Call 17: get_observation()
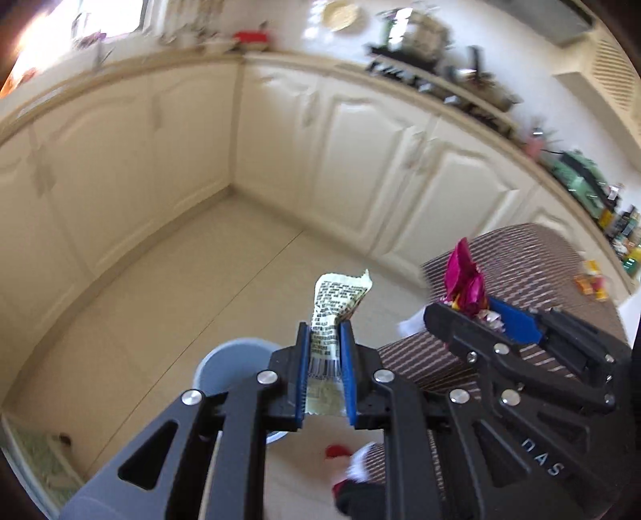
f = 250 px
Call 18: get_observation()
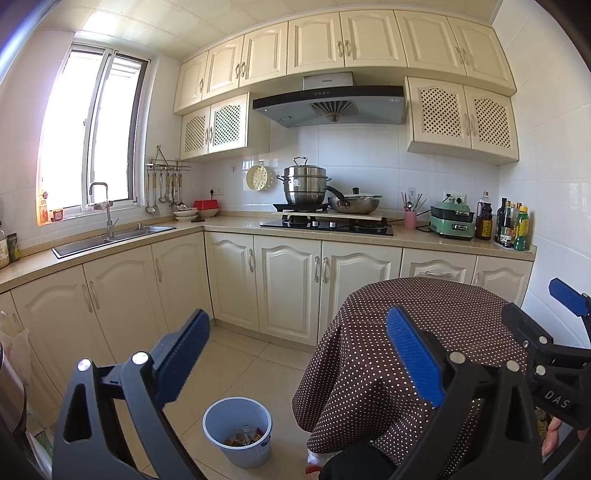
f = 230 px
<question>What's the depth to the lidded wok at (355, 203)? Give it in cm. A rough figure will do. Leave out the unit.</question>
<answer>119</answer>
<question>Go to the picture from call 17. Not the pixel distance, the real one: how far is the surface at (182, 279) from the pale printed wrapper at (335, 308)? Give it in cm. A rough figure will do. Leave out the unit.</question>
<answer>92</answer>
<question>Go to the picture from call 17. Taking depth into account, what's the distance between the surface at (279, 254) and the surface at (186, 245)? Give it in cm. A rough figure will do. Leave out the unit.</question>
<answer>42</answer>
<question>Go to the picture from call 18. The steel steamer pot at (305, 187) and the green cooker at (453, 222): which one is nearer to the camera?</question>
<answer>green cooker</answer>
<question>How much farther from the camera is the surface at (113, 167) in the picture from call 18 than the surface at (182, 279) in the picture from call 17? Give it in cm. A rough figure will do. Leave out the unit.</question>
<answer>38</answer>
